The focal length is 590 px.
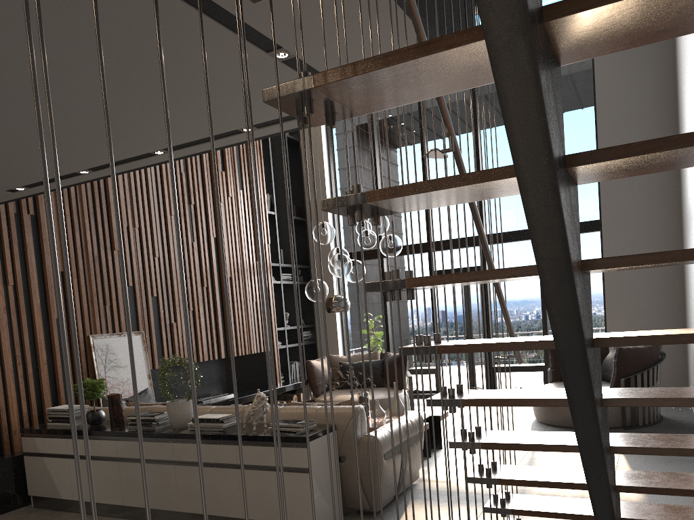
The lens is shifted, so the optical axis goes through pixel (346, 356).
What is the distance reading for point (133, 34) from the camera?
239 centimetres

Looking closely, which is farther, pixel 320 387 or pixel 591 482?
pixel 320 387

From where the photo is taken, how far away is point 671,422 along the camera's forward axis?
650 cm

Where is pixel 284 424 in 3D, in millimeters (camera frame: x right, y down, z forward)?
(-418, 457, 3999)

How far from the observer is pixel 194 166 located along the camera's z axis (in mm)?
7546

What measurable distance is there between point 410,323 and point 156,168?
4.74 m

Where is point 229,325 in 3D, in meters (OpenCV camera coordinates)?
(-0.22, -0.06, 1.10)

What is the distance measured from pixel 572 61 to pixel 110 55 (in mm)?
2079

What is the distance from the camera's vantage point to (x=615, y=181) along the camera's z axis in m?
8.10

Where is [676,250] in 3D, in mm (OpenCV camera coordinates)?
(805, -258, 1448)

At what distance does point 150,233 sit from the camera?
271 inches

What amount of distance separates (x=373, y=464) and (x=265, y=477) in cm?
74

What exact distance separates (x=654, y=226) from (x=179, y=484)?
6.98m

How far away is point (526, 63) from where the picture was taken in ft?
3.34

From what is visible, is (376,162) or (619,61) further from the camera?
(376,162)

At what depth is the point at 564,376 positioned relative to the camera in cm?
169

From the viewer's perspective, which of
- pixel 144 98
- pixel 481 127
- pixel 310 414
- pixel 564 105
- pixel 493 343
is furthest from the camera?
pixel 481 127

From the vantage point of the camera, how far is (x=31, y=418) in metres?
5.48

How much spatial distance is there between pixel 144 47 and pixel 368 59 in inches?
66.4

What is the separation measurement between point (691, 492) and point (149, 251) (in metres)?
6.02

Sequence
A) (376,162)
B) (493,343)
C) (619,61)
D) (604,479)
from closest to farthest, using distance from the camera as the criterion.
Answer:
(493,343) → (604,479) → (619,61) → (376,162)

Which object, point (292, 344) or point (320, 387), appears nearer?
point (320, 387)

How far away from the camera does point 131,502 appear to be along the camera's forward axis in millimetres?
4571
